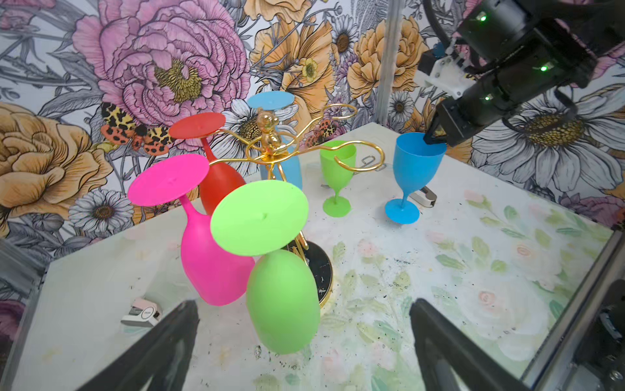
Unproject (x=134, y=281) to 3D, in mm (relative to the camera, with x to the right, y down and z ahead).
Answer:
(-375, 193, 485)

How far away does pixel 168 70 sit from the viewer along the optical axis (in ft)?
1.69

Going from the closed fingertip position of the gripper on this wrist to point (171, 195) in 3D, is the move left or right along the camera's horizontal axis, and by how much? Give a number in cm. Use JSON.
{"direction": "left", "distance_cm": 11.9}

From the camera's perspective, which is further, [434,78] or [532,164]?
[532,164]

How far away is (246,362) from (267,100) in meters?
0.40

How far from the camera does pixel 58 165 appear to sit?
1.599 ft

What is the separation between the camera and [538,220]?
1.666ft

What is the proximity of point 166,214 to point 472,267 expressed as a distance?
76.5 cm

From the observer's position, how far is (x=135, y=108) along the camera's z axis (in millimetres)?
514

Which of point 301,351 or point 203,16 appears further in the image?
point 203,16

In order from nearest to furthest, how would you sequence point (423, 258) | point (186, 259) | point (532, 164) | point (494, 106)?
1. point (186, 259)
2. point (494, 106)
3. point (423, 258)
4. point (532, 164)

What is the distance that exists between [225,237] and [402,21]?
91.5 centimetres

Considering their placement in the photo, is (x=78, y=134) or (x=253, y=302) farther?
(x=78, y=134)

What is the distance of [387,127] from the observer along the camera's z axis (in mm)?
980

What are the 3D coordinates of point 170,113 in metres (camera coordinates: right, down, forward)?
(-0.340, -0.175, 0.556)

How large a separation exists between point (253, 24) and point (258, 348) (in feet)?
2.21

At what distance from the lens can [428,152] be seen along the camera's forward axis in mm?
419

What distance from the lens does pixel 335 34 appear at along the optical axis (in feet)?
2.28

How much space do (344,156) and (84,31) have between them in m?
0.57

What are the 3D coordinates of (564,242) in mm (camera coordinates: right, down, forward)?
(547, 107, 463)

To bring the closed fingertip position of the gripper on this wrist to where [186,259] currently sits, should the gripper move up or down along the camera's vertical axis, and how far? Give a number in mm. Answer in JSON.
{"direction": "down", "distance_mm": 26}

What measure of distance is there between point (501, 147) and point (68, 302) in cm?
115.2

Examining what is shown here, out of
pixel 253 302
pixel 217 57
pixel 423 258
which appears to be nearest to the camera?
pixel 253 302

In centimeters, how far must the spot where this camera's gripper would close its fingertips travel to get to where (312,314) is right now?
15.6

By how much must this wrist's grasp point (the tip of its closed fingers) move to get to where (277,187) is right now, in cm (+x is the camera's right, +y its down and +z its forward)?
(-2.3, -5.1, 9.7)

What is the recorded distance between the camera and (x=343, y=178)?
497mm

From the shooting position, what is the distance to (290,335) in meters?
0.22
